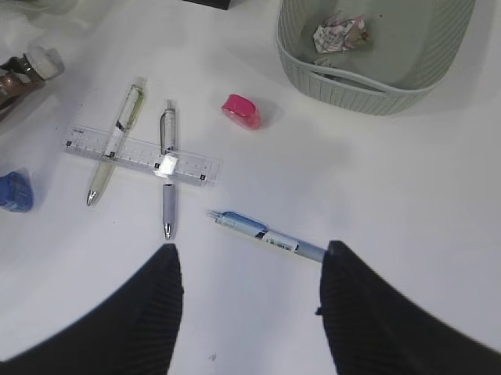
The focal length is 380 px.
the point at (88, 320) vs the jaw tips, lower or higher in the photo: lower
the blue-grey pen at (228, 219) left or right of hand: left
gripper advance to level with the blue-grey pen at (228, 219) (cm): 22.7
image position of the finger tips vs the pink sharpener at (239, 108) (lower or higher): lower
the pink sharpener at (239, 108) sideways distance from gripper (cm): 0.4 to the left
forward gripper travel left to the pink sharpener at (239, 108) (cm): 26.9
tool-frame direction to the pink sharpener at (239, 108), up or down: down
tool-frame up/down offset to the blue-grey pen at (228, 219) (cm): 12.5 down
